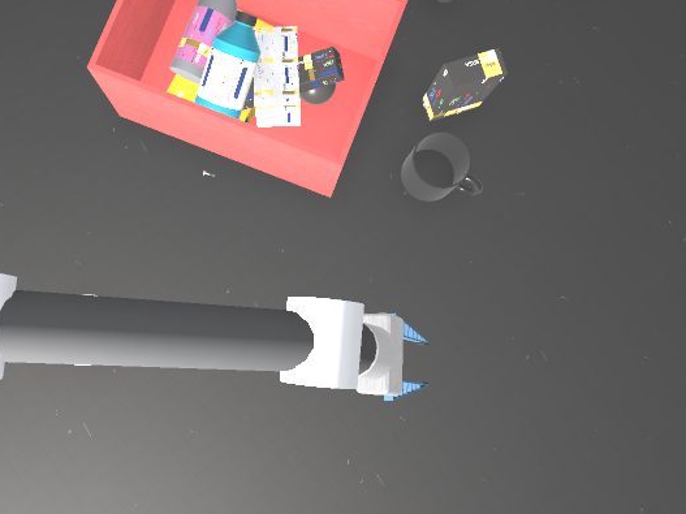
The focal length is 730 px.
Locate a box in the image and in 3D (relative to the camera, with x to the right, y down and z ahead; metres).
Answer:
[277,77], at (-0.094, -0.259, 1.041)

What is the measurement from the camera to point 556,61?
1280 mm

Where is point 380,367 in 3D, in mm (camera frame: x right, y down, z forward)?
(44, 132, 877)

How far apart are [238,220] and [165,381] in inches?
11.32

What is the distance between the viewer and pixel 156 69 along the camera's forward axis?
47.64 inches

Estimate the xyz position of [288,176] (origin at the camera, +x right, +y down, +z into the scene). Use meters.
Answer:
(-0.090, -0.131, 1.177)

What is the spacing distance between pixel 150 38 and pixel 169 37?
0.053m

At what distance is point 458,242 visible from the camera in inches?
48.32

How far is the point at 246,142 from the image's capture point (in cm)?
106.3

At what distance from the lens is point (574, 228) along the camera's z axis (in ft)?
4.096

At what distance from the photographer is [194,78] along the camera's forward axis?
1071mm

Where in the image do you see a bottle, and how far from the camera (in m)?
(231,67), 0.999 m

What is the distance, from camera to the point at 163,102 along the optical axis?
101.2 cm

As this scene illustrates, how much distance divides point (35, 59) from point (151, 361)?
2.440 feet

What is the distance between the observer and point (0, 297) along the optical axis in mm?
620
